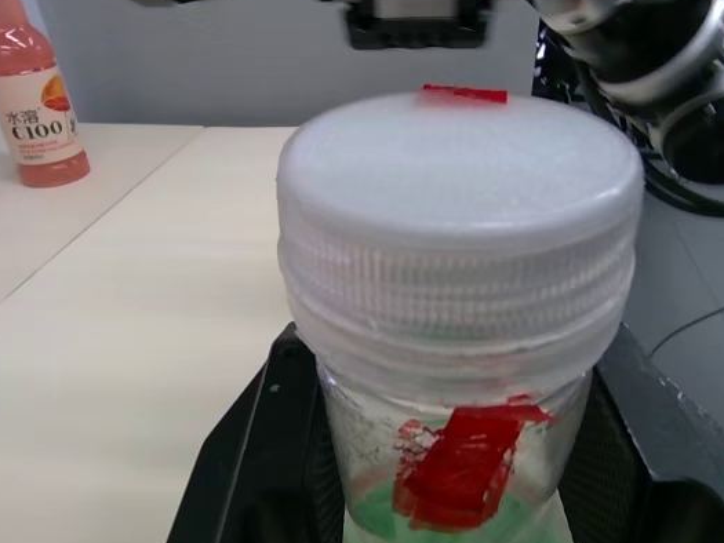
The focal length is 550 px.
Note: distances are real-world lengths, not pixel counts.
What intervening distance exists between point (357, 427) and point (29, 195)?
0.558 m

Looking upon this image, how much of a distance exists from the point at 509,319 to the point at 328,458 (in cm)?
2.9

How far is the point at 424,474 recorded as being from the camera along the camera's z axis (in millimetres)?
60

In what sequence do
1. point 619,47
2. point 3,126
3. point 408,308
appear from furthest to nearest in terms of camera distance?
point 3,126 > point 619,47 > point 408,308

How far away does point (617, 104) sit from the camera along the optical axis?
0.884 feet

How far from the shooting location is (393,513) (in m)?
0.066

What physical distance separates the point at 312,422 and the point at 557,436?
0.029 m

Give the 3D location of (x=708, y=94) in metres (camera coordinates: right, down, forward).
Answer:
(0.160, -0.082, 0.239)

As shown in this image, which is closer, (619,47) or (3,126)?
(619,47)

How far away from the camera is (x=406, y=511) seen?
6.5cm

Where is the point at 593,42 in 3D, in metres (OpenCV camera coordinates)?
(0.106, -0.105, 0.241)

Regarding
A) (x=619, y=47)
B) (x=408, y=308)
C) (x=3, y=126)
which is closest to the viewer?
(x=408, y=308)

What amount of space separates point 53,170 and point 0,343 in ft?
0.790

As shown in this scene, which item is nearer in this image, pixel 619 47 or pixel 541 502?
pixel 541 502

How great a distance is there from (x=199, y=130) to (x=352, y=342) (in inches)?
25.57

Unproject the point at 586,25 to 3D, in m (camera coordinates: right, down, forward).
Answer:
(0.100, -0.110, 0.234)

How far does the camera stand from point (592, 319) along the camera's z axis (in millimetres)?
54

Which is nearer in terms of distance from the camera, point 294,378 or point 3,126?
point 294,378

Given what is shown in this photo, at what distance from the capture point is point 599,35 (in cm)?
23.7

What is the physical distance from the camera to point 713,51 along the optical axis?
23.1 cm

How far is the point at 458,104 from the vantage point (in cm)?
6.7

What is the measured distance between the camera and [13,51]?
480mm

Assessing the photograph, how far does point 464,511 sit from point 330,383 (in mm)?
22
